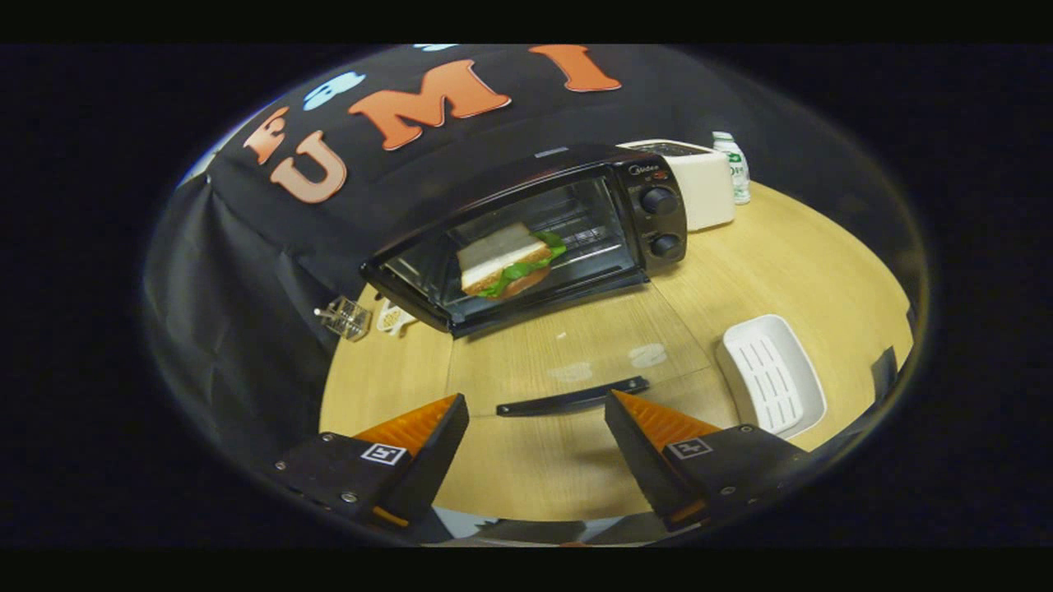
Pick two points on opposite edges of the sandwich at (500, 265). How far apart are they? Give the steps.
Real size ≈ 13.0 cm
Endpoints: (461, 285), (558, 236)
Apparent size = √((558 - 461)² + (285 - 236)²) = 109 px
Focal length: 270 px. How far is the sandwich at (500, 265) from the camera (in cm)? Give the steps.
Distance = focal length × real size / apparent size = 270 × 13.0 / 109 = 32.2 cm
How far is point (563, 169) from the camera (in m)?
0.218
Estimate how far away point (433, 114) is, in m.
0.465
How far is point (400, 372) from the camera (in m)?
0.411
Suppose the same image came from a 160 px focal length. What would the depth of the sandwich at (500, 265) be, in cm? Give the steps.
Distance = focal length × real size / apparent size = 160 × 13.0 / 109 = 19.1 cm
